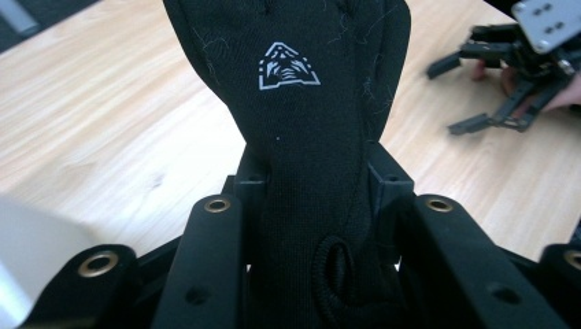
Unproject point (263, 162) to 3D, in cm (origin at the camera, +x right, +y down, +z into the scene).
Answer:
(-0.8, -0.1, 9.2)

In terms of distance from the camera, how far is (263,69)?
0.09m

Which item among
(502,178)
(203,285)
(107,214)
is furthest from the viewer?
(502,178)

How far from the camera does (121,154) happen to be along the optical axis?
1.007 feet

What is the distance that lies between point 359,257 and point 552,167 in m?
0.40

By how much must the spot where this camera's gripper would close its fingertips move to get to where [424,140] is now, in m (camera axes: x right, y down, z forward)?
(0.147, -0.030, 0.237)

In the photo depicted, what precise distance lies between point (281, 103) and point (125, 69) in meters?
0.34

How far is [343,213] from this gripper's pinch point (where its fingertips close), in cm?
3.1

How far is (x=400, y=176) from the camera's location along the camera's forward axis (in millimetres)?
88

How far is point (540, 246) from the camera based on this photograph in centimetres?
31.2

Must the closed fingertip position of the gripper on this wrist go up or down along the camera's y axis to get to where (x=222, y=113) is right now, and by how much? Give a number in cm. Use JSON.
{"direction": "up", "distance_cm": 6.0}

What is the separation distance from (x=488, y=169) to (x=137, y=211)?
1.257ft

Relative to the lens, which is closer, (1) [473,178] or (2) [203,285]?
(2) [203,285]

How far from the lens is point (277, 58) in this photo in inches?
3.59

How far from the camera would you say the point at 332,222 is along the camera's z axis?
8.2 cm

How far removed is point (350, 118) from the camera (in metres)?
0.09

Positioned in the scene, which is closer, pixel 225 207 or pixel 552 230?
pixel 225 207

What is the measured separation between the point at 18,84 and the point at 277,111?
15.25 inches

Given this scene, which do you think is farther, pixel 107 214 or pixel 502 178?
pixel 502 178

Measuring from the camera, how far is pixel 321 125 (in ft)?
0.29

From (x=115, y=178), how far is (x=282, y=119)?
272mm

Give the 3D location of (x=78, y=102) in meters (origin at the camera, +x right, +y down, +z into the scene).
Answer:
(-0.234, -0.069, 0.325)

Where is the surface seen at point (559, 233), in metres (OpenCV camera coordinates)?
(0.292, 0.075, 0.320)

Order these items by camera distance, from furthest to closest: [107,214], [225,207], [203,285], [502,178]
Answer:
[502,178]
[107,214]
[225,207]
[203,285]

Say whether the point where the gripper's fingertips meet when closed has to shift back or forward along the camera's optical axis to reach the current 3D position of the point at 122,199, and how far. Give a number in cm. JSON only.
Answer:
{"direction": "forward", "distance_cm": 17.8}

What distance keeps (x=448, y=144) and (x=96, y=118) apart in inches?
15.69

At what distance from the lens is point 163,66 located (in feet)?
1.16
